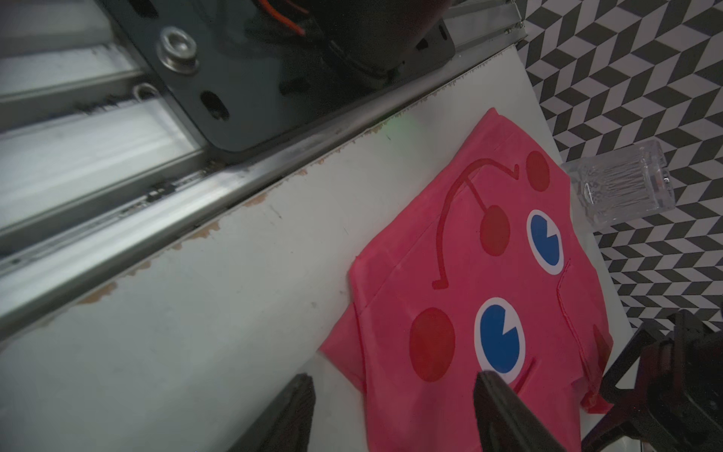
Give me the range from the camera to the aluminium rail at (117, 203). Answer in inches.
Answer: 3.3 inches
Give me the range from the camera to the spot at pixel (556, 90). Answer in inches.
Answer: 14.3 inches
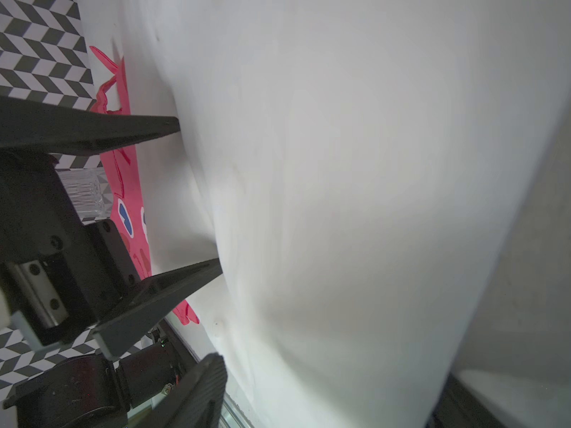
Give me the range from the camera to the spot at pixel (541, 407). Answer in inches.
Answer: 2.6 inches
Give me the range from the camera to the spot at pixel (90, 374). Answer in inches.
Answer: 10.6 inches
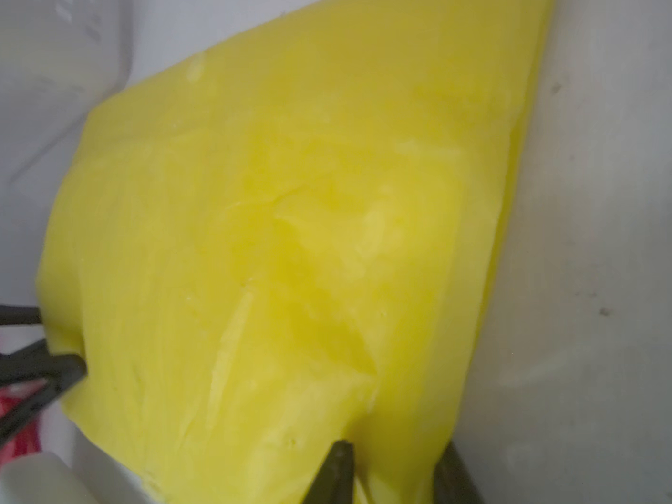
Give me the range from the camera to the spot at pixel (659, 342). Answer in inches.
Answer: 2.7 inches
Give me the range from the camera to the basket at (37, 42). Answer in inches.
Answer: 7.9 inches
